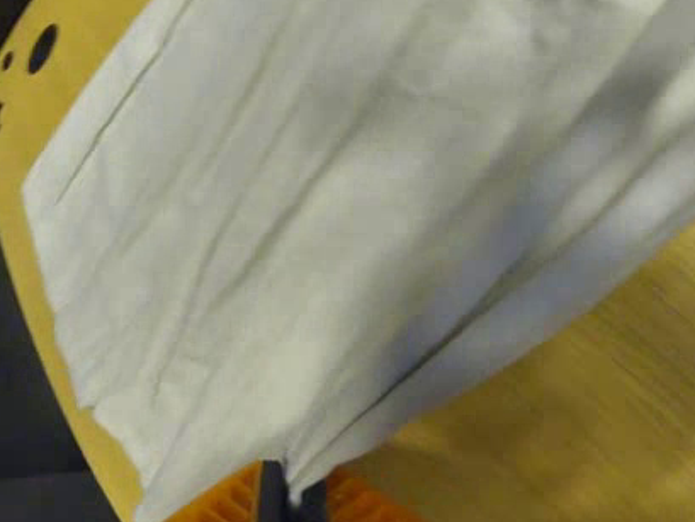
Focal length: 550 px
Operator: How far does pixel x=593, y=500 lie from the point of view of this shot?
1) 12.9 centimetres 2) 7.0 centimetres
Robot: 1
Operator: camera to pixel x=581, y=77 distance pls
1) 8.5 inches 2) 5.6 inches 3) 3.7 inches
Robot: 2
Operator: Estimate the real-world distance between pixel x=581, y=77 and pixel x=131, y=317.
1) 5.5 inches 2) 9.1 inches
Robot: 2
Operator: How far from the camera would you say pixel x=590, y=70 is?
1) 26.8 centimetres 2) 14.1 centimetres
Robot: 2
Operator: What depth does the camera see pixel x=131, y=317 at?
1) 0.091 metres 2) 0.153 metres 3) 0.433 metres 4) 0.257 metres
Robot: 4
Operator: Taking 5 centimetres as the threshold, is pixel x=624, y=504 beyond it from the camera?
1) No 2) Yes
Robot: 2
